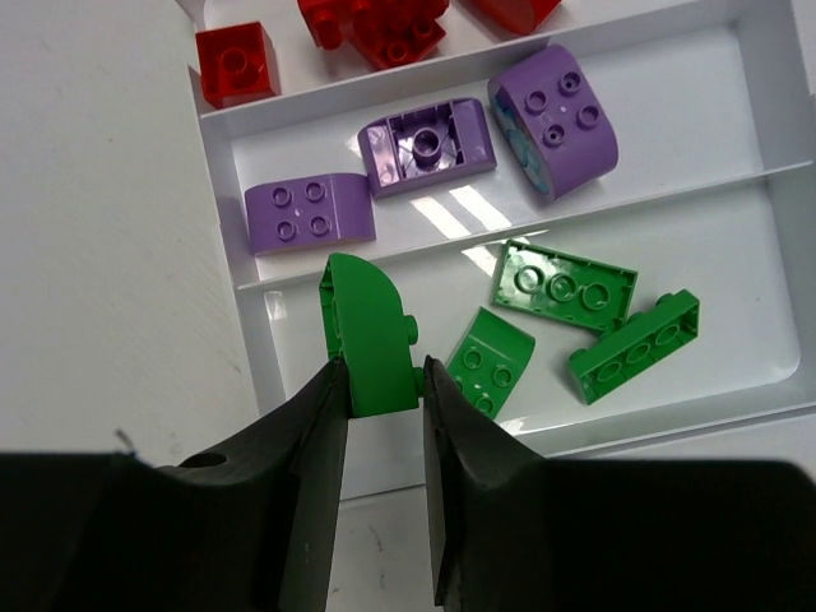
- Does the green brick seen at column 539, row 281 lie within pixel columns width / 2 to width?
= yes
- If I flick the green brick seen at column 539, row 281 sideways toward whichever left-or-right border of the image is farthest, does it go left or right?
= left
